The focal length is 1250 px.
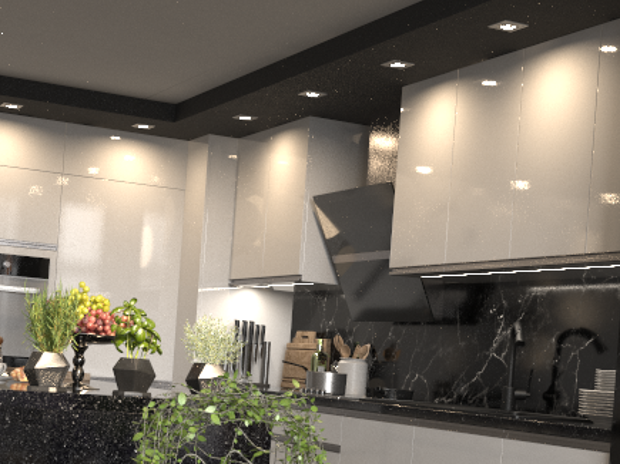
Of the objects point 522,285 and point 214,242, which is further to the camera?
point 214,242

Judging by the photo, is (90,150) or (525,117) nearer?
(525,117)

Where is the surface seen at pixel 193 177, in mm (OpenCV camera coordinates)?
(-673, -309, 7232)

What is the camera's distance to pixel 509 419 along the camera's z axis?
437 centimetres

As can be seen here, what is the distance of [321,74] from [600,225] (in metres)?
1.63

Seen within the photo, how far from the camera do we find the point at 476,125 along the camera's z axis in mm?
5100

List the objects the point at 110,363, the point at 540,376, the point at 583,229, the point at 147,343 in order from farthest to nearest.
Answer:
the point at 110,363, the point at 540,376, the point at 583,229, the point at 147,343

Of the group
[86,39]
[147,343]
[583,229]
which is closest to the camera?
[147,343]

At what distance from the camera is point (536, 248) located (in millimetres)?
4660

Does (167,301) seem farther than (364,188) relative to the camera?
Yes

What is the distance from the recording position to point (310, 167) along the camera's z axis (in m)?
6.39

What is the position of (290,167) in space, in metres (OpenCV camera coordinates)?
(-0.11, -0.33, 6.55)

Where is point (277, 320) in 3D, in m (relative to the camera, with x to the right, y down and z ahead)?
(-0.19, 0.52, 7.21)

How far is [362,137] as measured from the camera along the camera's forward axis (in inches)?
258

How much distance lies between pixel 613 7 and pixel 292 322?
3.37 m

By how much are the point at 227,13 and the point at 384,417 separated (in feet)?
5.73

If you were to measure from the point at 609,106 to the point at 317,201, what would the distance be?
214 centimetres

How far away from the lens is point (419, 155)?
5.45m

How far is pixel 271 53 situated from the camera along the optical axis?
18.4ft

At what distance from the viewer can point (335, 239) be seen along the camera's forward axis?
626 cm

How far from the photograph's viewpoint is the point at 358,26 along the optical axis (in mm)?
5105

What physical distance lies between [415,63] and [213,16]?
0.84m

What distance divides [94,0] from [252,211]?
2142 mm
